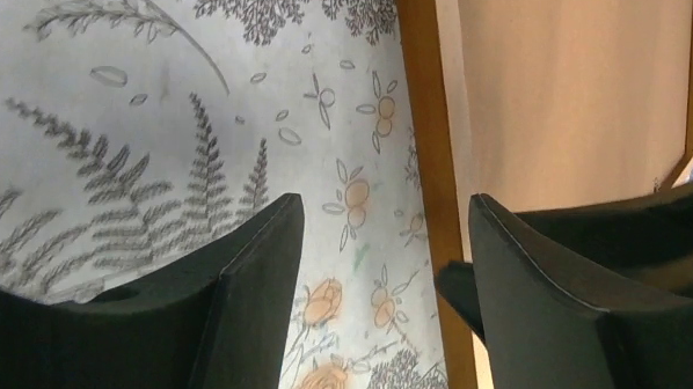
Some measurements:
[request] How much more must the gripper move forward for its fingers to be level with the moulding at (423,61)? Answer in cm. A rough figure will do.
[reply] 7
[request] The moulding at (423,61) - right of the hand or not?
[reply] Yes.
